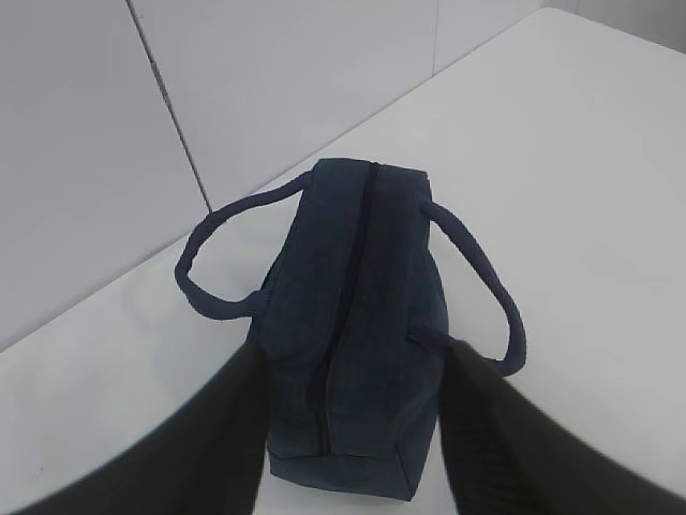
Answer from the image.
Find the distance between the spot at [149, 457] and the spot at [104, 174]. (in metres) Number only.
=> 0.445
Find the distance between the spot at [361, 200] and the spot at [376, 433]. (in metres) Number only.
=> 0.168
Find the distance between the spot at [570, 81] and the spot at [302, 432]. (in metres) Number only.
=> 0.660
